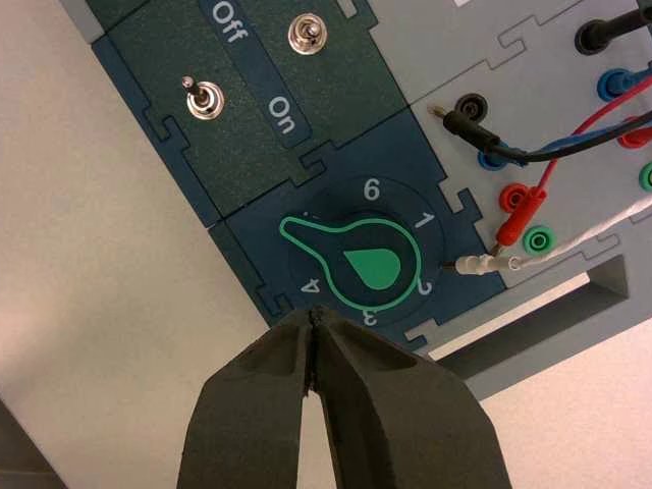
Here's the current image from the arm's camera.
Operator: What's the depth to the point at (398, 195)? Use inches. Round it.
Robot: The depth is 8 inches.
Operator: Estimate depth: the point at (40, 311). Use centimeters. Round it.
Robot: Maybe 30 centimeters.
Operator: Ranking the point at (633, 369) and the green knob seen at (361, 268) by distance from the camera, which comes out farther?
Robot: The point at (633, 369) lies farther out.
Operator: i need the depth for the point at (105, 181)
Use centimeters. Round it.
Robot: That's 28 centimeters.
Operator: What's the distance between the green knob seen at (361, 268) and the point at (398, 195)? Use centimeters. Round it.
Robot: I'd say 4 centimeters.
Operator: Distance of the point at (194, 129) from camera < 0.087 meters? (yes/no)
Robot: no
